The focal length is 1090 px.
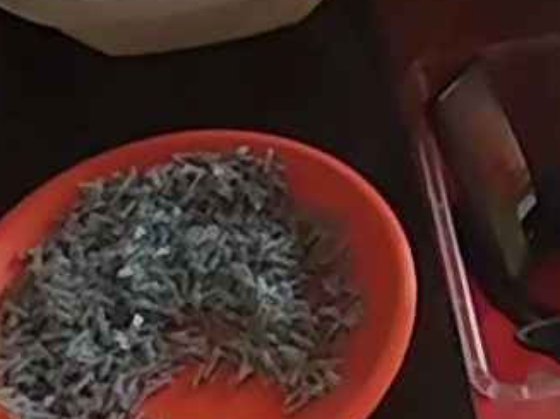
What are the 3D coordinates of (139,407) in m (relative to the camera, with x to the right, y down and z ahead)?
(-0.058, 0.082, 0.453)

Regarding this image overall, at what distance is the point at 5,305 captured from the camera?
0.480 m

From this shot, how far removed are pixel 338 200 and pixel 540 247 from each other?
0.360m

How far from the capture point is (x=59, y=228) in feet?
1.660

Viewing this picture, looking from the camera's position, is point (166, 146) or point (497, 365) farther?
point (497, 365)

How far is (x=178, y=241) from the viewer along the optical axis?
0.493 meters

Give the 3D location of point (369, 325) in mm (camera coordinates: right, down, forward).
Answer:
(37, 48, 451)

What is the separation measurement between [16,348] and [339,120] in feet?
0.849

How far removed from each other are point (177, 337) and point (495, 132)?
41.2cm

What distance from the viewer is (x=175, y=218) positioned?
501 millimetres

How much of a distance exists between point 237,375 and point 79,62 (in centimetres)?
23.8

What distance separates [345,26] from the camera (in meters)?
0.614

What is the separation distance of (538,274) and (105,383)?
434mm

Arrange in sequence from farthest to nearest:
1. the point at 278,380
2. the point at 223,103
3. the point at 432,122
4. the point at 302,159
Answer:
the point at 432,122
the point at 223,103
the point at 302,159
the point at 278,380

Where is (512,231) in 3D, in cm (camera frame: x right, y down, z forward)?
(17.2, 1.6, 79.8)

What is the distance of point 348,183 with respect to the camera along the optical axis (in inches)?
19.21

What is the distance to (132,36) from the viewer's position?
56.3 cm

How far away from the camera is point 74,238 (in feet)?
1.631

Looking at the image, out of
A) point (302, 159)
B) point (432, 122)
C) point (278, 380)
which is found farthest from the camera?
point (432, 122)

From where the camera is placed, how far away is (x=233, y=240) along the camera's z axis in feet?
1.607

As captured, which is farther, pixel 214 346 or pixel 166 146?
pixel 166 146

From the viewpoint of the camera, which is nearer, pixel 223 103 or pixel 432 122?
pixel 223 103

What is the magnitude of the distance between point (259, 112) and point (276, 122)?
0.012 metres
